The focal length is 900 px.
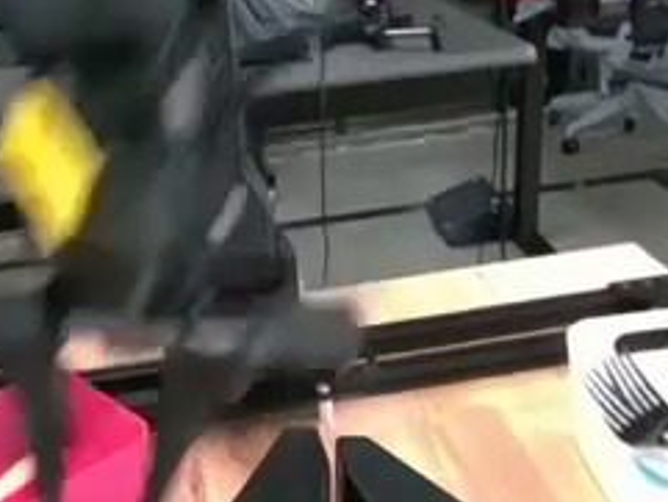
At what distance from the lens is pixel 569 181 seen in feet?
11.228

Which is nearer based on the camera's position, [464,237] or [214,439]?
[214,439]

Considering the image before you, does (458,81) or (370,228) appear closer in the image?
(458,81)

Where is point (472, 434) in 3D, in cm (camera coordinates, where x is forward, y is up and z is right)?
(65.1, -13.3, 9.9)

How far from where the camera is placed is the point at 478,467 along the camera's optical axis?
61.8 cm

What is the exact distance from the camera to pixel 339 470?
9.3 cm

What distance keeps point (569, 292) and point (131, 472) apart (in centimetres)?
42.7

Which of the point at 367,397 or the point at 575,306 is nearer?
the point at 367,397

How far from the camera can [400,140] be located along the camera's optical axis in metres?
3.890

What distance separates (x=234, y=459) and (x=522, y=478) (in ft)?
0.660

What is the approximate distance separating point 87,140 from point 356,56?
0.833 m

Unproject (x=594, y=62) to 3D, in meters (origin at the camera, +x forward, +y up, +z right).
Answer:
(3.723, 0.744, 1.028)

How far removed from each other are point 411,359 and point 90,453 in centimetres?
26.8

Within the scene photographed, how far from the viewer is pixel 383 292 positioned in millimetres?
847

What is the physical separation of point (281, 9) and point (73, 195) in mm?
992

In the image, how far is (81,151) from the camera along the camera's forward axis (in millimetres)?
286

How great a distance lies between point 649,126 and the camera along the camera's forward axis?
150.45 inches

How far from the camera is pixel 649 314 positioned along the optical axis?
64.1 cm

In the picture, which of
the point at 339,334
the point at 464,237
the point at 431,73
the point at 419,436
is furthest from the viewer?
the point at 464,237

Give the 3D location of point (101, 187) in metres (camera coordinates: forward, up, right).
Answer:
(0.287, 0.020, -0.076)

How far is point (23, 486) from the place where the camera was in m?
0.576

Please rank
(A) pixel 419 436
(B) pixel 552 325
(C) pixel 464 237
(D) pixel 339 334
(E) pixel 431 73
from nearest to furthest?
(D) pixel 339 334 → (A) pixel 419 436 → (B) pixel 552 325 → (E) pixel 431 73 → (C) pixel 464 237

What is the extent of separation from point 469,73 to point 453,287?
333mm
